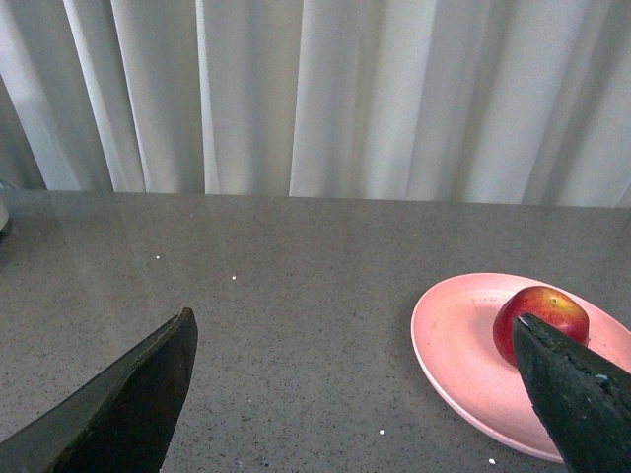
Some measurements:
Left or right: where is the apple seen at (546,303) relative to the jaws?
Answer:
Right!
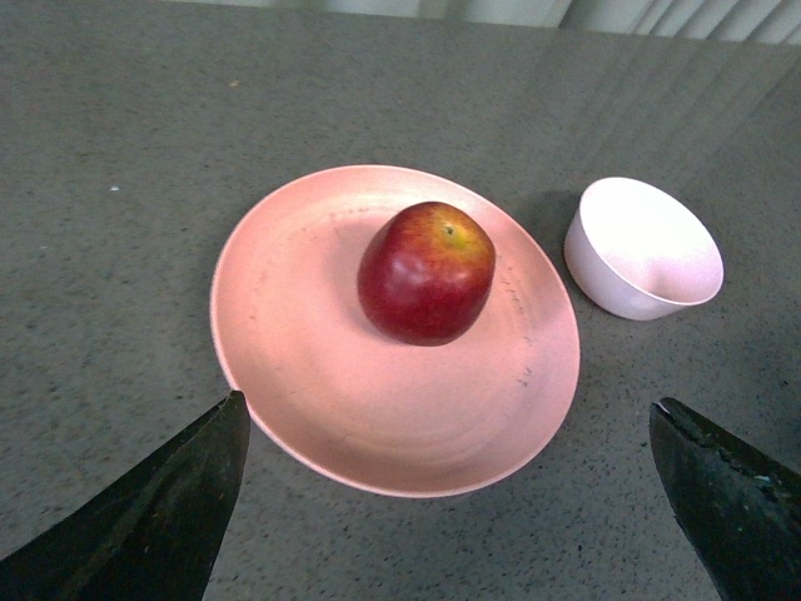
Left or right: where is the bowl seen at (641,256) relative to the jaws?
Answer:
Right!
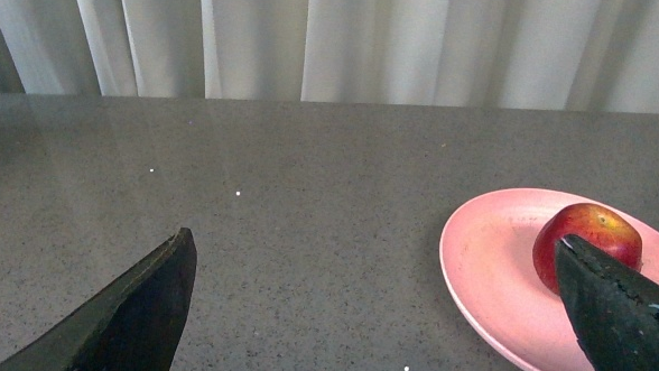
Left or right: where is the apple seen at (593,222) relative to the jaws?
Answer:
Right!
